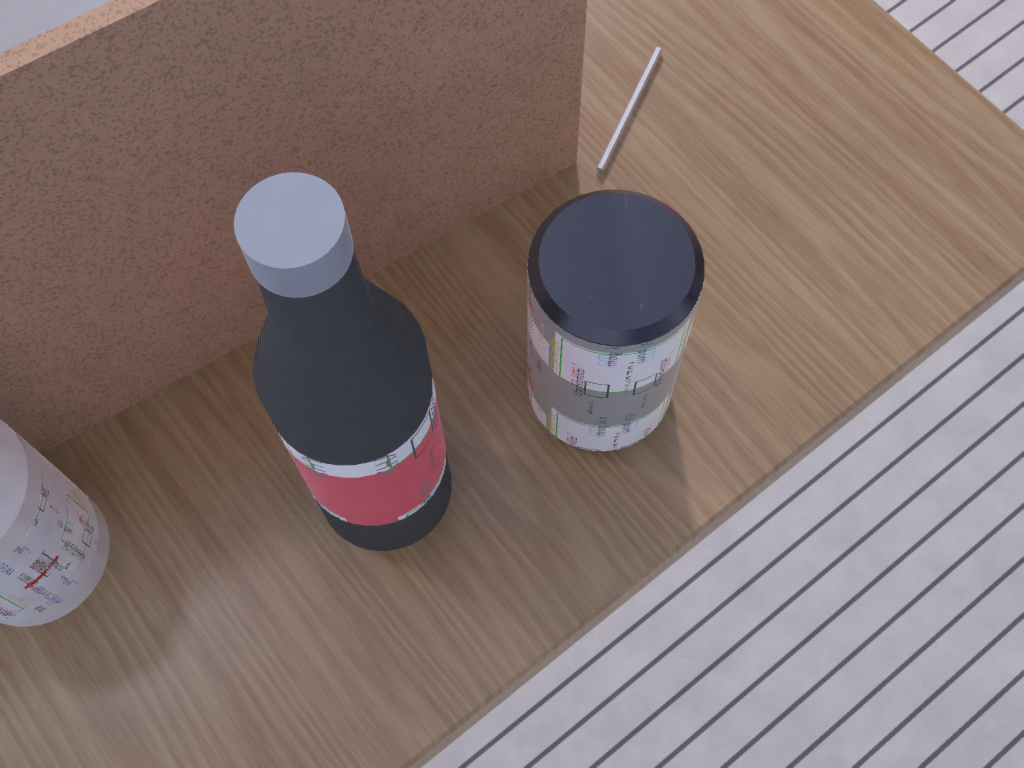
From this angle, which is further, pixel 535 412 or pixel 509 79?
pixel 535 412

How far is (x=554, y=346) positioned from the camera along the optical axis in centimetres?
45.0

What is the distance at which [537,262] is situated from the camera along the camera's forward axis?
43.7 centimetres

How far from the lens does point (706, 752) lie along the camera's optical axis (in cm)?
123.6

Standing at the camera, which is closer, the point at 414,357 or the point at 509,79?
the point at 414,357

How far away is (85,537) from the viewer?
0.493m

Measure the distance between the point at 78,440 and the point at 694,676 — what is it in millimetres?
874

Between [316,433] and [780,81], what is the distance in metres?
0.350

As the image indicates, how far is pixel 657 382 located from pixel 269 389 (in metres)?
0.163

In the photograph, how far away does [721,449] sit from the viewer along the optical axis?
0.536m

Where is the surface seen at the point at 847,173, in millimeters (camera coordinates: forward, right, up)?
(592, 168, 106)

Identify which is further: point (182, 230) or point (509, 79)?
point (509, 79)

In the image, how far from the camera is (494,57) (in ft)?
1.589

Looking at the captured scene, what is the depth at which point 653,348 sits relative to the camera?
1.431 ft

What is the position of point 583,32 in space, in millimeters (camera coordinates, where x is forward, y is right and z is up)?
(506, 31, 151)

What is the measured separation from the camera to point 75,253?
43.8 cm

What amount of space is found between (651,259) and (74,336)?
23.5 centimetres
